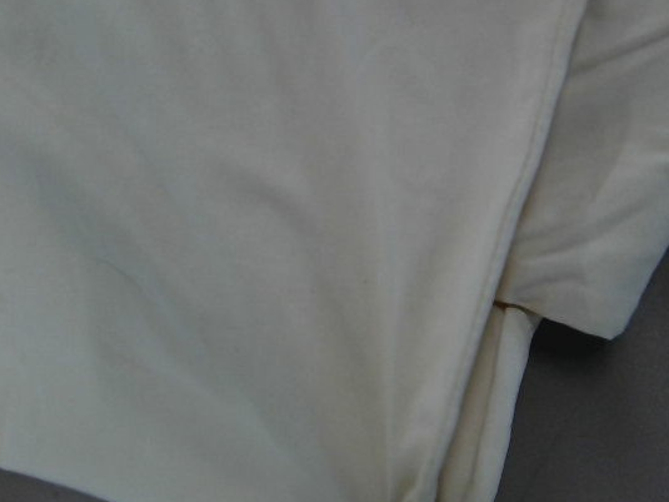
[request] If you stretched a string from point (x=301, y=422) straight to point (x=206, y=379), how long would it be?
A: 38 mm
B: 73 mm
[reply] A
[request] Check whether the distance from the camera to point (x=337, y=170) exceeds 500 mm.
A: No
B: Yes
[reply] A
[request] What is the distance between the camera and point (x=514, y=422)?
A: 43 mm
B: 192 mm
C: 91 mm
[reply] B
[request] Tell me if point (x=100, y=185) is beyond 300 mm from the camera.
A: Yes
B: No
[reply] B
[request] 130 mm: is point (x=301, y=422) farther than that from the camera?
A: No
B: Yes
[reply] B
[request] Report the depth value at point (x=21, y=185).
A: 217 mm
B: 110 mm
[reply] A
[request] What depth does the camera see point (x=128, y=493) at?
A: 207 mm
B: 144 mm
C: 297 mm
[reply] A
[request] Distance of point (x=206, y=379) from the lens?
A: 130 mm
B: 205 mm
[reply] B
